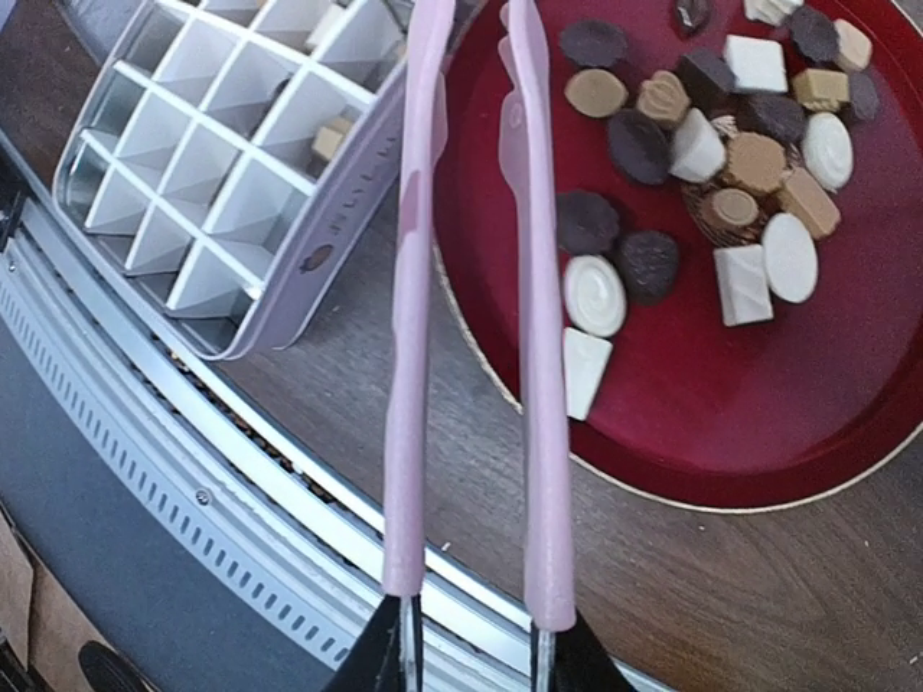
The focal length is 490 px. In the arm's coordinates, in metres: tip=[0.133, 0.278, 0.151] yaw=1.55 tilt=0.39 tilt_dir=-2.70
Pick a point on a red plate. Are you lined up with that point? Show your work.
Red plate: at (808, 418)
Where the gripper would land: (528, 438)
Gap right in the image ≈ 0.145 m
Gap up in the image ≈ 0.006 m
Image right, in the arm's axes = (cos(yaw), sin(yaw)) = (cos(1.55), sin(1.55)) = (0.021, 1.000)
Image up, in the arm's axes = (-sin(yaw), cos(yaw)) = (-1.000, 0.021)
Move = gap right · image right + gap up · image up = 0.145 · (0.021, 1.000) + 0.006 · (-1.000, 0.021) = (-0.003, 0.145) m
New position = tip + move = (0.133, 0.278) + (-0.003, 0.145) = (0.130, 0.423) m
Length of the move = √((-0.003)² + 0.145²) = 0.145 m
Lined up (within 0.02 m)? 0.145 ≥ 0.02, so no
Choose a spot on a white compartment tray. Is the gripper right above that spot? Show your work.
White compartment tray: at (218, 160)
Where the gripper would land: (528, 438)
Gap right in the image ≈ -0.157 m
Gap up in the image ≈ 0.145 m
Image right, in the arm's axes = (cos(yaw), sin(yaw)) = (cos(1.55), sin(1.55)) = (0.021, 1.000)
Image up, in the arm's axes = (-sin(yaw), cos(yaw)) = (-1.000, 0.021)
Move = gap right · image right + gap up · image up = -0.157 · (0.021, 1.000) + 0.145 · (-1.000, 0.021) = (-0.148, -0.154) m
New position = tip + move = (0.133, 0.278) + (-0.148, -0.154) = (-0.015, 0.124) m
Length of the move = √((-0.148)² + (-0.154)²) = 0.214 m
Lined up (within 0.02 m)? 0.214 ≥ 0.02, so no
